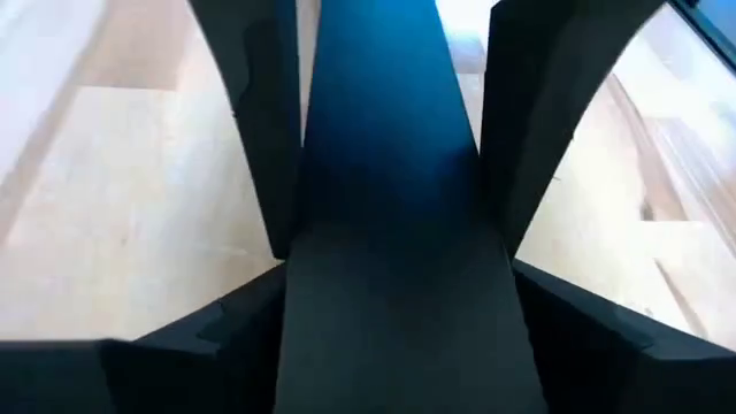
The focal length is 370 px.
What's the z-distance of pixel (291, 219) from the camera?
Looks like 0.088 m.
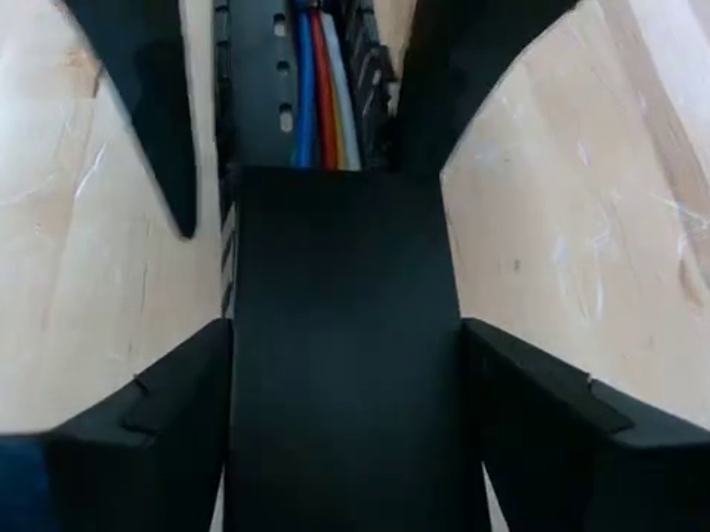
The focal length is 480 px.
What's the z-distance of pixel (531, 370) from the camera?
Looks like 0.082 m.
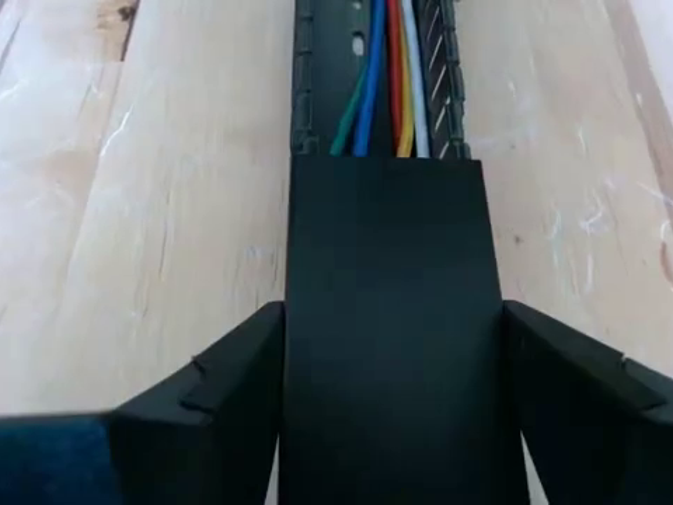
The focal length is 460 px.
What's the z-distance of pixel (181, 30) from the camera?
Looks like 0.191 m.
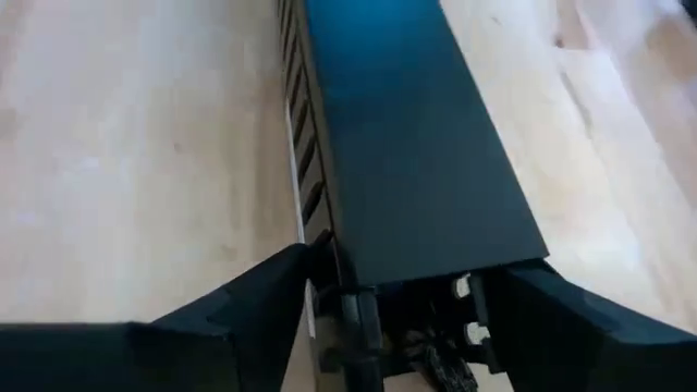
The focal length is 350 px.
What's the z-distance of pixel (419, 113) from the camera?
Looks like 0.099 m.
